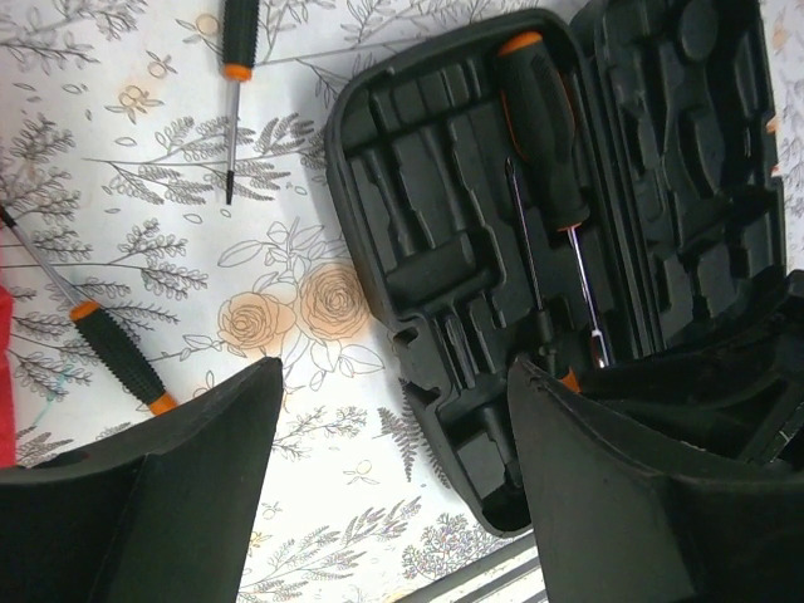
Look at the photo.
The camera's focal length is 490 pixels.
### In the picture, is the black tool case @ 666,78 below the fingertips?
no

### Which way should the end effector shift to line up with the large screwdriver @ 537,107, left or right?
right

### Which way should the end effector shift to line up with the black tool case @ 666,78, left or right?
right

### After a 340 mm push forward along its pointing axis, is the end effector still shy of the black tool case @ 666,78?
no

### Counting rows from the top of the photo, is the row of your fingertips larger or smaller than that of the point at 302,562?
smaller

